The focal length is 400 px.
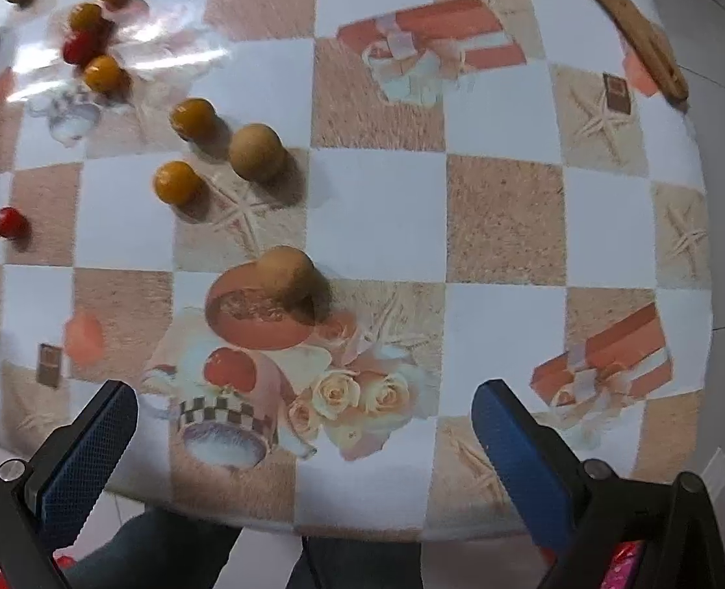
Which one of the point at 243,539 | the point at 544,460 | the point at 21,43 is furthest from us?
the point at 243,539

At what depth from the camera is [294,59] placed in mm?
179

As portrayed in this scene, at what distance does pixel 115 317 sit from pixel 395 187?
0.16m

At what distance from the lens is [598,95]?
0.18 m

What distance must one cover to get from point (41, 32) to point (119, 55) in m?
0.10

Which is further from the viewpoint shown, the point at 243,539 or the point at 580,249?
the point at 243,539

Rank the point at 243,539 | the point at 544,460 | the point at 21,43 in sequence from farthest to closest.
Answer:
the point at 243,539 > the point at 21,43 > the point at 544,460

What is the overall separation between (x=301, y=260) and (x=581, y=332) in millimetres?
147

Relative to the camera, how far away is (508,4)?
181mm

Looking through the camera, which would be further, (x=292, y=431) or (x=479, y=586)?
(x=479, y=586)

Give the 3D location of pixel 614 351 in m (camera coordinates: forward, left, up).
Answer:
(0.187, -0.140, -0.033)

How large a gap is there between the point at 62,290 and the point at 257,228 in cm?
12.3

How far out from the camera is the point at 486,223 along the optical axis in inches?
7.33

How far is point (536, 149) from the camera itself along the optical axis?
185 millimetres

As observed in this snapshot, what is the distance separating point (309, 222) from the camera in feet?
0.60

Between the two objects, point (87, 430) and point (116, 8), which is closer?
point (87, 430)

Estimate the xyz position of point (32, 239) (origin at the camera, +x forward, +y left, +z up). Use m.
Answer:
(0.178, 0.196, 0.030)

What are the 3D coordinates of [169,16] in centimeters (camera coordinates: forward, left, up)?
(17.4, 10.9, 16.6)

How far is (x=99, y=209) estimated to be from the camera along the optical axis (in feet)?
0.59

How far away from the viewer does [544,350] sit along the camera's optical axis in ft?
0.61

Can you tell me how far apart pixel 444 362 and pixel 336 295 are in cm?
6.1

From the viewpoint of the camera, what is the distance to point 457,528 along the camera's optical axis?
0.18 metres

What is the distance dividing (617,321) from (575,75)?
0.457 feet
